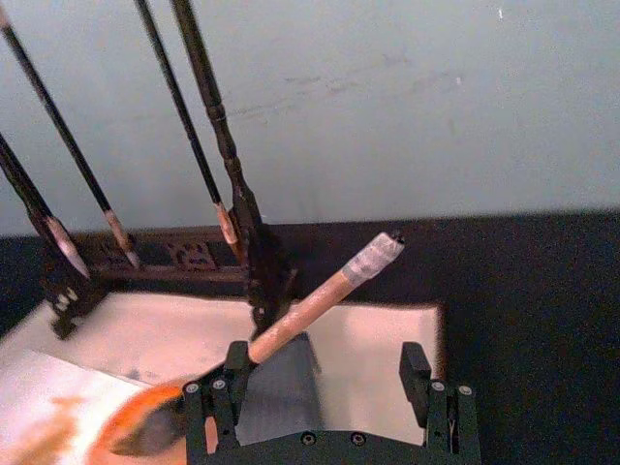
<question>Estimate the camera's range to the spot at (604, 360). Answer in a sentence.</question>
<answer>Measured from the camera, the spot at (604, 360) is 0.263 meters away.</answer>
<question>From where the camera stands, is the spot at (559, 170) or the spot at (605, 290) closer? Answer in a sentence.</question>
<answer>Between the spot at (559, 170) and the spot at (605, 290), the one that comes first in depth is the spot at (605, 290).</answer>
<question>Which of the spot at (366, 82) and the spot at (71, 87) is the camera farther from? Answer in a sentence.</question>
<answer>Between the spot at (366, 82) and the spot at (71, 87), the one lying at greater depth is the spot at (71, 87).</answer>
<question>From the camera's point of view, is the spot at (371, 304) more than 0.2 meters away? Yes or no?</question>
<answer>yes</answer>
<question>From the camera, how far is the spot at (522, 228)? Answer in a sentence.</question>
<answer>The spot at (522, 228) sits 0.395 meters from the camera.</answer>
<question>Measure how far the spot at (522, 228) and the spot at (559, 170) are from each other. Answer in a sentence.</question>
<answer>In the real scene, the spot at (522, 228) and the spot at (559, 170) are separated by 0.069 meters, point to point.</answer>
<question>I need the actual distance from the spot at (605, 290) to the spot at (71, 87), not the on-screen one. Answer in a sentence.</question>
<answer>Measured point to point, the spot at (605, 290) and the spot at (71, 87) are 0.646 meters apart.</answer>
